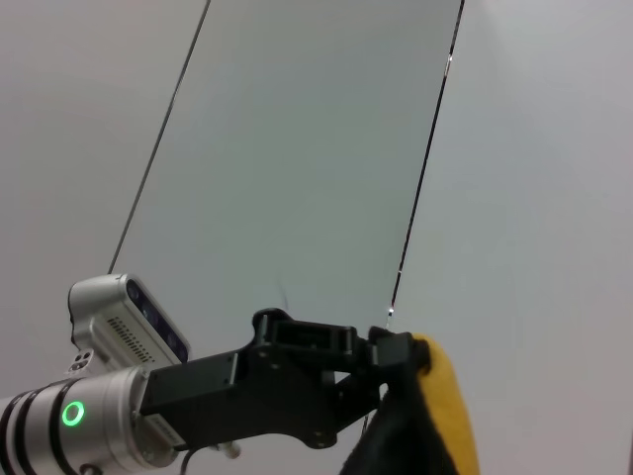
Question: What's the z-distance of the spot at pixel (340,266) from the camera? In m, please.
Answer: 0.893 m.

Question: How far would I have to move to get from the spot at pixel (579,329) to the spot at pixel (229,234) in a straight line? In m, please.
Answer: 0.463 m.

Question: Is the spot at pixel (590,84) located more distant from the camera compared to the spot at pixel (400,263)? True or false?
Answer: False.

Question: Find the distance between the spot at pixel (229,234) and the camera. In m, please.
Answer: 0.845 m.

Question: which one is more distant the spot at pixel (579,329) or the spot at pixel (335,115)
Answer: The spot at pixel (335,115).

